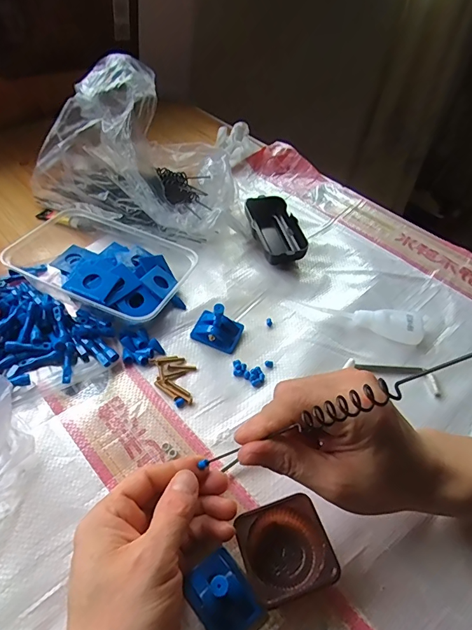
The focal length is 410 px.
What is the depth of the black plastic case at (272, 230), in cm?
49.4
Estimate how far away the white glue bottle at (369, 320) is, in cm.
41.1
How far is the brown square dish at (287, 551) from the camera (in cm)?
26.7
